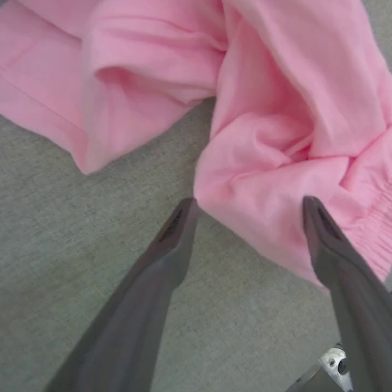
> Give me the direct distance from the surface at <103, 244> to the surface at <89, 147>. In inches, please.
About 2 inches, straight-line.
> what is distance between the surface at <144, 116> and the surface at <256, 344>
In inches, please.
I'd say 6 inches.
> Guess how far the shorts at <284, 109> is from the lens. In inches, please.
The shorts at <284, 109> sits about 5 inches away.
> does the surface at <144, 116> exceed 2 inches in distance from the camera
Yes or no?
yes
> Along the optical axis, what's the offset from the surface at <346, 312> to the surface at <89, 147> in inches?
Approximately 2 inches.
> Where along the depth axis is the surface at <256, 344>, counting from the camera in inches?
I'd say 6 inches.
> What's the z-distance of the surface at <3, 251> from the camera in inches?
5 inches, roughly.
